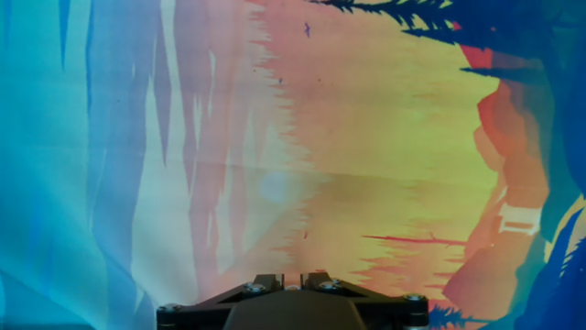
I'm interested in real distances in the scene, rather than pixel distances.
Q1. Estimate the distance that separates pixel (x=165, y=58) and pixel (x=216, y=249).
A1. ~0.124 m

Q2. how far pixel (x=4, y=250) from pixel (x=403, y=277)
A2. Close to 0.263 m.

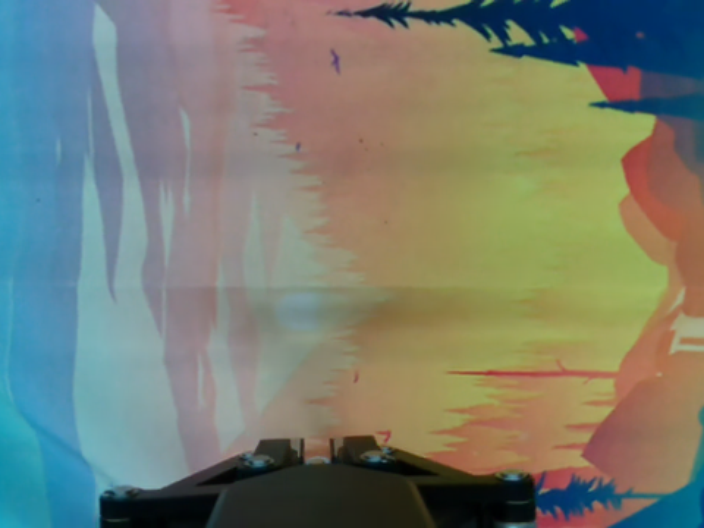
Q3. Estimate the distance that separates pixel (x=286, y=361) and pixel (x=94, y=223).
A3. ~0.092 m

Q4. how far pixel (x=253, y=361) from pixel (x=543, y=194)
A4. Close to 0.132 m.

